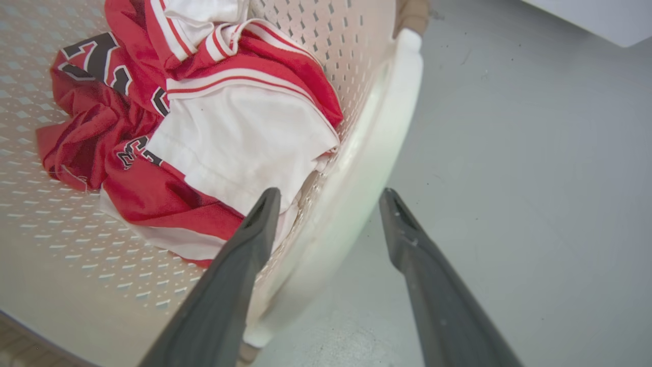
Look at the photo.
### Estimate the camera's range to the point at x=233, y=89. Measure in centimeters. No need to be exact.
21cm

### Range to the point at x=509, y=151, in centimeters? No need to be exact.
25cm

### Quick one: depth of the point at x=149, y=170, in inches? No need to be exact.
8in

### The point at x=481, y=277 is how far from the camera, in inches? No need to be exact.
10in

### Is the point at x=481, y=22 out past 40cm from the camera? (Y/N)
N

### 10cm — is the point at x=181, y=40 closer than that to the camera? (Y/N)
N

